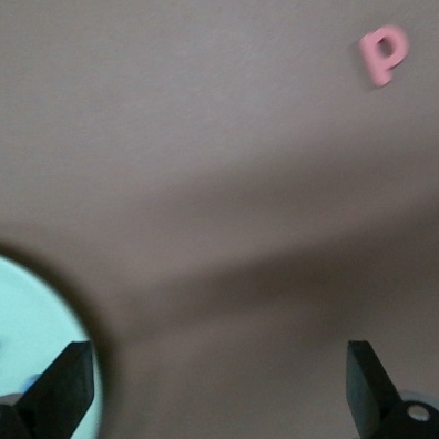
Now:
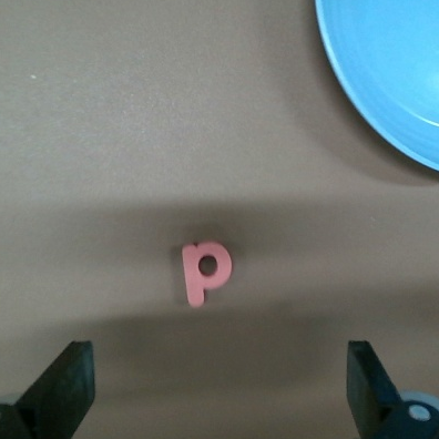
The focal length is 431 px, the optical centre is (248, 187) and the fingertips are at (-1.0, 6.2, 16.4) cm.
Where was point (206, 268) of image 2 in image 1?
[384, 50]
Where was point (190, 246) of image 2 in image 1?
[366, 36]
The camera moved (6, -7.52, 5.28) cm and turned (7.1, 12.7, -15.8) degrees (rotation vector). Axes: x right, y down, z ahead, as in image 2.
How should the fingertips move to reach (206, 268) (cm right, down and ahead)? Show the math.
In image 1: (384, 50)
Lens distortion: small
With the camera's turn undone = (384, 50) rotated by (-7.1, -12.7, 15.8) degrees = (305, 138)
Shift in y = 138 - 268 = -130 px
Pixels from centre = 138 - 187 = -49 px
Depth = (focal length * move down - pixels from centre * move ahead) / shift = (431 * (-7.52) - (-49) * 5.28) / (-130) = (-3241.12 - (-258.72)) / (-130) = -2982.4 / (-130) = 22.9 cm
Right of the camera = (x - centre x) * depth / focal length = (206 - 248) * 22.9 / 431 = -2.2 cm
Down from the camera = (y - centre y) * depth / focal length = (268 - 187) * 22.9 / 431 = 4.3 cm
From the fingertips = (right, down, depth) - fingertips = (-2.2, 4.3, 22.9) - (-1.0, 6.2, 16.4) = (-1.2, -1.9, 6.5) cm
Between the fingers? no
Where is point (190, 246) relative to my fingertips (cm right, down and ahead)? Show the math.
In image 1: (366, 36)
Lens distortion: small
With the camera's turn undone = (366, 36) rotated by (-7.1, -12.7, 15.8) degrees = (293, 120)
Shift in y = 120 - 246 = -126 px
Pixels from centre = 120 - 187 = -67 px
Depth = (focal length * move down - pixels from centre * move ahead) / shift = (431 * (-7.52) - (-67) * 5.28) / (-126) = (-3241.12 - (-353.76)) / (-126) = -2887.36 / (-126) = 22.9 cm
Right of the camera = (x - centre x) * depth / focal length = (190 - 248) * 22.9 / 431 = -3.1 cm
Down from the camera = (y - centre y) * depth / focal length = (246 - 187) * 22.9 / 431 = 3.1 cm
From the fingertips = (right, down, depth) - fingertips = (-3.1, 3.1, 22.9) - (-1.0, 6.2, 16.4) = (-2.1, -3.1, 6.5) cm
Between the fingers? no
